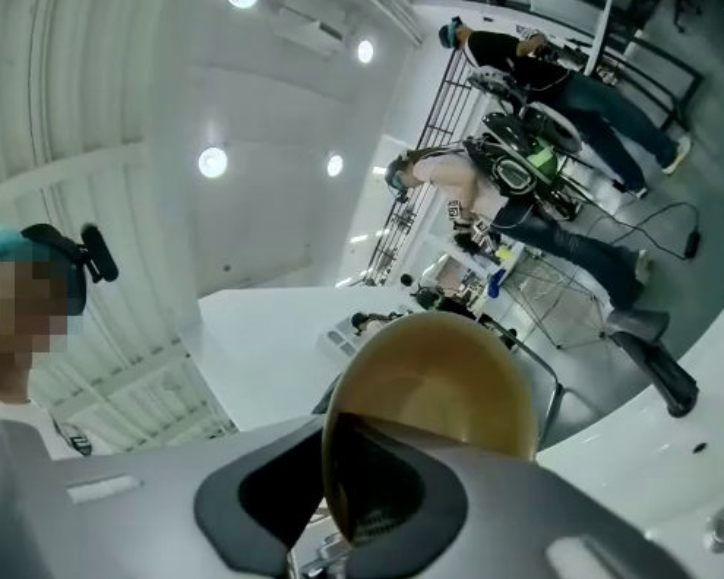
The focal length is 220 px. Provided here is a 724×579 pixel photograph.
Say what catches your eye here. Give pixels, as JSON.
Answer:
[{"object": "tan bowl", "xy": [442, 386]}]

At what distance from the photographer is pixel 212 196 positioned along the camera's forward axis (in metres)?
3.96

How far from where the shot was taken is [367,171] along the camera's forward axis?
666.3 centimetres

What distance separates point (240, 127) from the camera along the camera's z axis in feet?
11.85

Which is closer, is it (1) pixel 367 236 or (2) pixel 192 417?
(2) pixel 192 417

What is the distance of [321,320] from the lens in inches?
138.31

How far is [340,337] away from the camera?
313.3 centimetres

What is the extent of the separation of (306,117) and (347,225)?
11.662 feet

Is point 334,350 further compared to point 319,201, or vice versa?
point 319,201

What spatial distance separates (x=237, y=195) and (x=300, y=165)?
1854mm

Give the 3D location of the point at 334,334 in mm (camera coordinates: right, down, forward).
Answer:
(-400, 646, 3143)

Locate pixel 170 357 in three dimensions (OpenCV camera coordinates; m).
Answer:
(-2.011, 0.693, 1.774)

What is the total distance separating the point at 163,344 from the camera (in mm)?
1750

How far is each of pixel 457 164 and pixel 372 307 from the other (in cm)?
341.1

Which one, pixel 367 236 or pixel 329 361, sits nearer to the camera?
pixel 329 361

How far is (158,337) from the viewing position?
1.68 m

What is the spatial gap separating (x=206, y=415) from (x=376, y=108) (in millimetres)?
8378

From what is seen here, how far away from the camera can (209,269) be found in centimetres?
483.2
